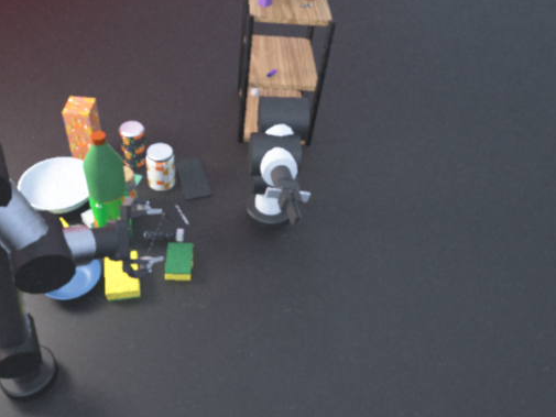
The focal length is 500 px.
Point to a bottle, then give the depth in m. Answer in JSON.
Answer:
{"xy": [105, 180], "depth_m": 1.055}

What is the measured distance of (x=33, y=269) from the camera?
25.14 inches

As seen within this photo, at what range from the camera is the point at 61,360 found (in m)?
0.99

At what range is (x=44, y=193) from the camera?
1297 millimetres

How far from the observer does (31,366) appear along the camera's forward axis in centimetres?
86.9

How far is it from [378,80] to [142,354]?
1.35 meters

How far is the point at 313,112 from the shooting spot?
1.48m

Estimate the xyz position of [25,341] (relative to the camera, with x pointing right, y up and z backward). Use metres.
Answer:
(-0.440, -0.233, -0.845)

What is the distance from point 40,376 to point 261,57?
3.458 ft

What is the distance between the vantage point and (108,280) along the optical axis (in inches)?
43.37

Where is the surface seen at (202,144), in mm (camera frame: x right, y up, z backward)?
(-235, 198, -1521)

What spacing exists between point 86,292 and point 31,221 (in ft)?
1.55

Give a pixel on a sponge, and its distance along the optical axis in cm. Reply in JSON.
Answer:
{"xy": [120, 282], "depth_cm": 110.2}

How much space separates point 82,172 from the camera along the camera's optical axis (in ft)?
4.38

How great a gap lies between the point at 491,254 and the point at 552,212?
0.29m

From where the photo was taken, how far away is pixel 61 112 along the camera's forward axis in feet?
5.09
